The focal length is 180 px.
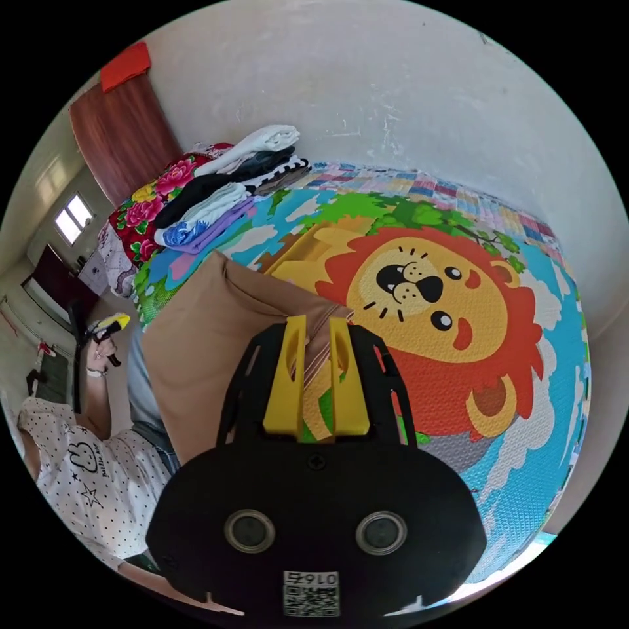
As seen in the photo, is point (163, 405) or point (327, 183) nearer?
point (163, 405)

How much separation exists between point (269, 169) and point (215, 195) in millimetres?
333

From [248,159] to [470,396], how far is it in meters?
1.109

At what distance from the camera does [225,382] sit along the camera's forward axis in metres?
0.292

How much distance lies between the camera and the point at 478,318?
0.266 metres

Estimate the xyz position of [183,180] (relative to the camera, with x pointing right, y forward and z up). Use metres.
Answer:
(-0.916, 0.846, 0.960)

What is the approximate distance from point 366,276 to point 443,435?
32.3 centimetres

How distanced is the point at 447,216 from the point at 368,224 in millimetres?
278

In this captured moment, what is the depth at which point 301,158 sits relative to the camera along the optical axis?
0.853 metres

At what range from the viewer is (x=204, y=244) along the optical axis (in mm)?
654

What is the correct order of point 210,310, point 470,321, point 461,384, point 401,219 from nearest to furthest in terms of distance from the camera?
point 461,384, point 470,321, point 210,310, point 401,219

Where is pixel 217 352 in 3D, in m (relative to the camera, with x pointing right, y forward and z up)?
(-0.193, 0.329, -0.064)

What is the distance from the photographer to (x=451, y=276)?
32.6 centimetres

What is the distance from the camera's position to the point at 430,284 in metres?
0.329

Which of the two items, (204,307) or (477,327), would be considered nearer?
(477,327)

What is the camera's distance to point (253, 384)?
0.238 feet

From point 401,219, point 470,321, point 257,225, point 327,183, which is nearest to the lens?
point 470,321

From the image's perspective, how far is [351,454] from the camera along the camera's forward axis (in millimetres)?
46

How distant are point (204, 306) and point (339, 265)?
0.346 meters

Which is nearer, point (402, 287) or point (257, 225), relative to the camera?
point (402, 287)

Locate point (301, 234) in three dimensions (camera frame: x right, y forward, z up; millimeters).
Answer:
(-44, 522, 258)

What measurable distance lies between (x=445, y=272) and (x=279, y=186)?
34.83 inches

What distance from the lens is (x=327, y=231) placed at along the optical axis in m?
0.501
